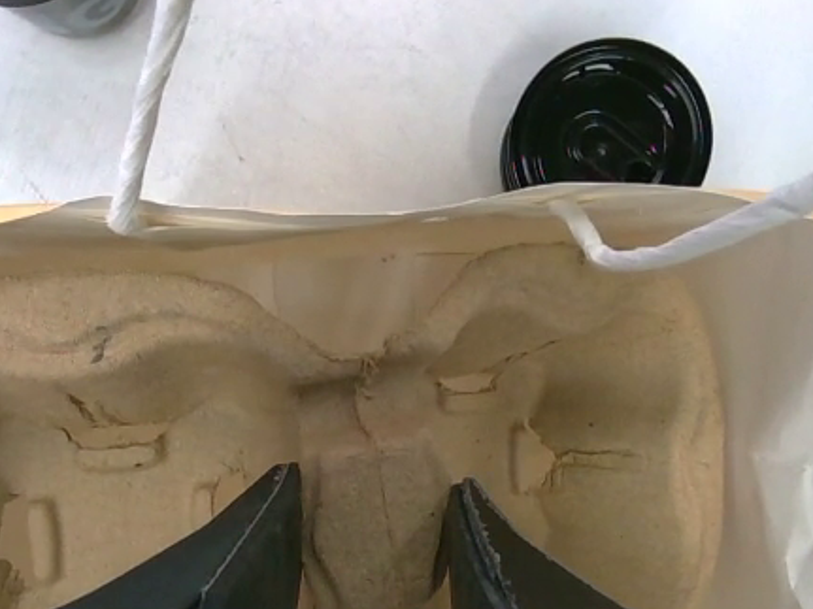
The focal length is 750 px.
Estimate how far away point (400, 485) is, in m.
0.14
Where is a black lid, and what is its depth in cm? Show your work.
Position in the image: (615, 112)
Endpoints: (513, 116), (708, 110)
Apparent span = √((708 − 513)² + (116 − 110)²) = 195 px
True span ≈ 8.7 cm
Distance = focal length × true span ÷ apparent span = 750 × 8.7 ÷ 195 = 33.5 cm
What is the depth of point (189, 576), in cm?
9.0
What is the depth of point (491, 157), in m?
0.38
